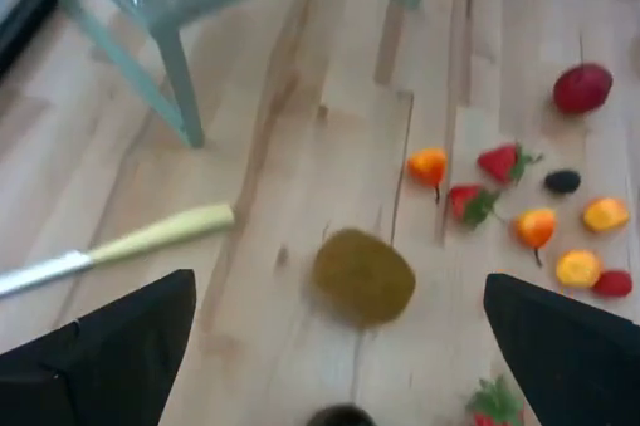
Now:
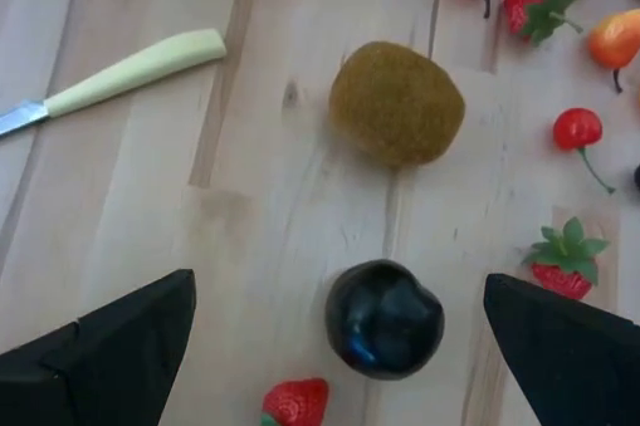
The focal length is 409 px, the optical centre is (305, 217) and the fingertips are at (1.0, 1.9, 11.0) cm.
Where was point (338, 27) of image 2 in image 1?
[323, 205]
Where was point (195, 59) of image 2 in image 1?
[209, 228]
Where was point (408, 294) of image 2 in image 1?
out of view
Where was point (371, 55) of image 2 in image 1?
[345, 242]
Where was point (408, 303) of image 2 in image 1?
out of view
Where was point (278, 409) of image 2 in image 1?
out of view
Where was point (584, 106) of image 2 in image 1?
[514, 275]
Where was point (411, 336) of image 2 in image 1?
out of view
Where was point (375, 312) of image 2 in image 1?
out of view
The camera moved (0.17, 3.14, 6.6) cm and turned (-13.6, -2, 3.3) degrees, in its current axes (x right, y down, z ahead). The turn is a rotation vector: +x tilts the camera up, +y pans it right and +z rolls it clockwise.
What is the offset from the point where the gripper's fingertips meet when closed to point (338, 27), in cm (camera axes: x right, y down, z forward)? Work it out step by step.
In image 1: (323, 205)
Lens distortion: small
Corrected for the turn = (323, 205) rotated by (13.6, 2, -3.3) degrees = (335, 104)
Parallax in y = 104 - 27 = 77 px
Pixels from centre = 104 - 217 = -113 px
Depth = (focal length · move down - pixels from centre · move ahead) / parallax = (409 · 3.14 - (-113) · 6.6) / 77 = (1284.26 - (-745.8)) / 77 = 2030.06 / 77 = 26.4 cm
Right of the camera ≈ 2.2 cm
Down from the camera ≈ -12.4 cm
From the fingertips = (right, down, depth) - fingertips = (2.2, -12.4, 26.4) - (1.0, 1.9, 11.0) = (1.2, -14.3, 15.4) cm
Would the fingertips close on that exact spot? no
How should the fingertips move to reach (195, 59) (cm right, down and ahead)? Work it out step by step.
In image 1: (209, 228)
Lens distortion: small
Corrected for the turn = (209, 228) rotated by (13.6, 2, -3.3) degrees = (220, 135)
Parallax in y = 135 - 59 = 76 px
Pixels from centre = 135 - 217 = -82 px
Depth = (focal length · move down - pixels from centre · move ahead) / parallax = (409 · 3.14 - (-82) · 6.6) / 76 = (1284.26 - (-541.2)) / 76 = 1825.46 / 76 = 24.0 cm
Right of the camera = (x - centre x) · depth / focal length = (195 - 305) · 24.0 / 409 = -6.5 cm
Down from the camera = (y - centre y) · depth / focal length = (59 - 217) · 24.0 / 409 = -9.3 cm
From the fingertips = (right, down, depth) - fingertips = (-6.5, -9.3, 24.0) - (1.0, 1.9, 11.0) = (-7.5, -11.2, 13.0) cm
Would the fingertips close on that exact spot? no
